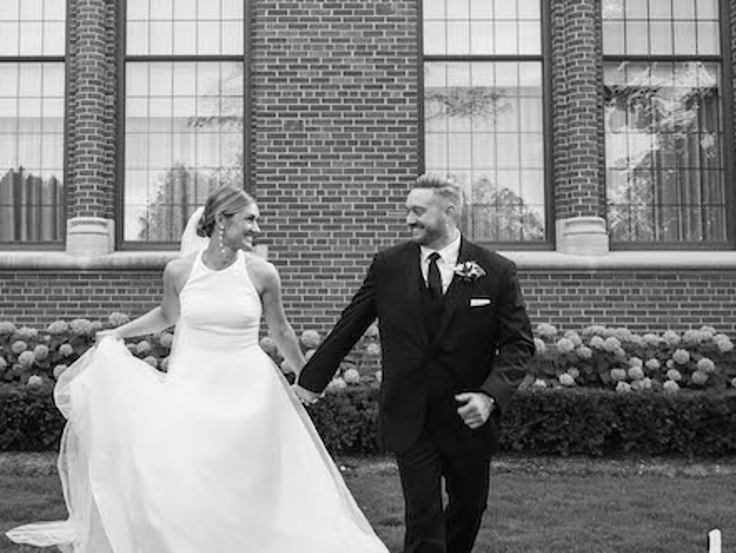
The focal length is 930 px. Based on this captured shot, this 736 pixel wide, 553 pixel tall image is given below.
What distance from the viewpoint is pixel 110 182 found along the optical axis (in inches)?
404

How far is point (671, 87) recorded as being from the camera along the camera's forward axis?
425 inches

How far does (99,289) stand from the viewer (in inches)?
390

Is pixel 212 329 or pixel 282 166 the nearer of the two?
pixel 212 329

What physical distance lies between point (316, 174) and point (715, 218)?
4.56m

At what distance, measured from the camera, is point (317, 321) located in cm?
1000

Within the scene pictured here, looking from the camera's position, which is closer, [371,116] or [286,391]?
[286,391]

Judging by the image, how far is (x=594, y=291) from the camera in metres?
10.1

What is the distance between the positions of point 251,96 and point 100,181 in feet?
6.26

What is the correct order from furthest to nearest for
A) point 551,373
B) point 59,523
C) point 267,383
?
point 551,373 > point 59,523 > point 267,383

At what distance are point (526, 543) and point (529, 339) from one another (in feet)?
6.50

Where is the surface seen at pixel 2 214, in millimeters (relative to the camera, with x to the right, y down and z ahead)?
(-4143, -703, 10381)

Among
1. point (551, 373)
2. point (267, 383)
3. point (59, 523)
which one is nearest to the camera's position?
point (267, 383)

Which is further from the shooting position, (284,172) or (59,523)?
(284,172)

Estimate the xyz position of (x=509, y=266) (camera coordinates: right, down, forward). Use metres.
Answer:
(0.68, -0.05, 4.56)

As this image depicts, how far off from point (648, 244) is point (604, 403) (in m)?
2.56

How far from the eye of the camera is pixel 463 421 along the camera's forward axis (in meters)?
4.48

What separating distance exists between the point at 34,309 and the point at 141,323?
512cm

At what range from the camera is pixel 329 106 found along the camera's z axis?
10063 millimetres

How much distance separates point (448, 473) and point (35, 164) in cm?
745

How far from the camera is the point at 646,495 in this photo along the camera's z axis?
7.33 m

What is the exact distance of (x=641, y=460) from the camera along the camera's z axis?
28.7 ft

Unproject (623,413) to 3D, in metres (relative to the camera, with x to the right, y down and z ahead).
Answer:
(2.33, 1.24, 8.78)
